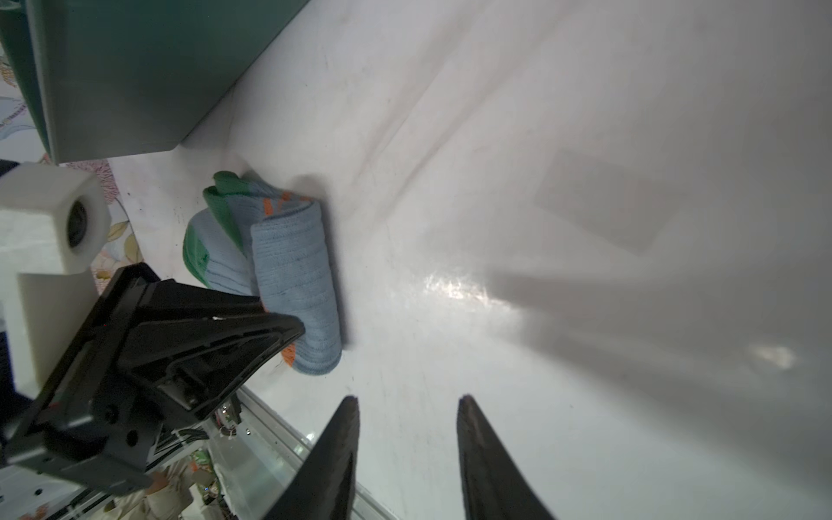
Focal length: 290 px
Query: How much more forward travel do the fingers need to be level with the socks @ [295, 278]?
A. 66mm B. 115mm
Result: A.
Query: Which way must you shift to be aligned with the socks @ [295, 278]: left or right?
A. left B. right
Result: A.
